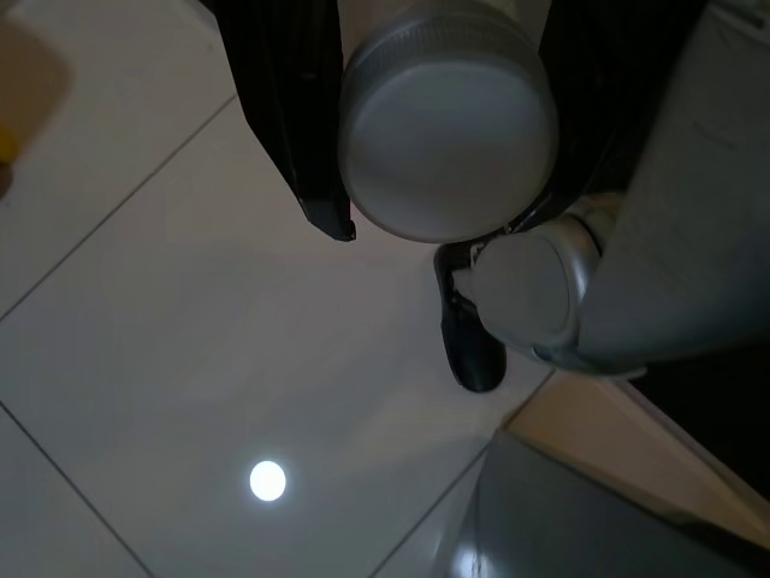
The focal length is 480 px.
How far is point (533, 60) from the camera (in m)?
0.07
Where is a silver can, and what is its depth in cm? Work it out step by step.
Pixel: (446, 119)
Edges: (339, 122), (557, 122)
Size in pixels = 557 - 339 = 218 px
Physical size ≈ 3.5 cm
Distance from the camera = focal length * physical size / size in pixels = 480 * 3.5 / 218 = 7.7 cm
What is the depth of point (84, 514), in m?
0.56
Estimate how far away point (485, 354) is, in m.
0.56
